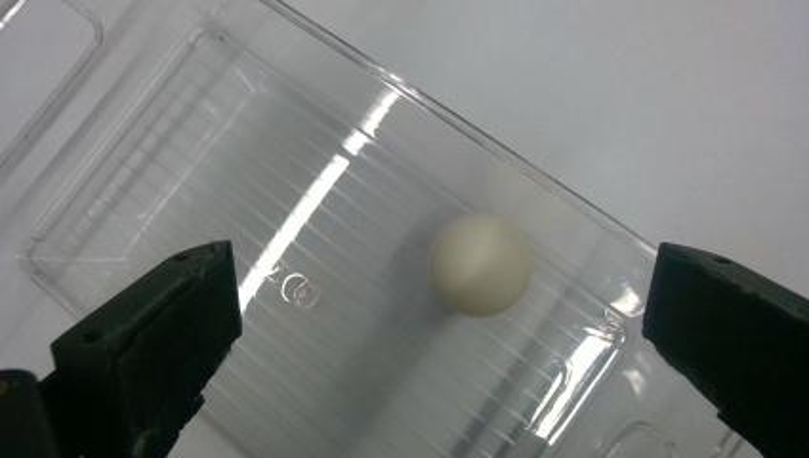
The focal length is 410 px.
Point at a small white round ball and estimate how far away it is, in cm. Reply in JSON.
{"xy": [481, 264], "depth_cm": 15.3}
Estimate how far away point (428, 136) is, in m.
0.197
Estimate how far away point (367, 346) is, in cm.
18.6
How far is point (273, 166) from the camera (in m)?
0.200
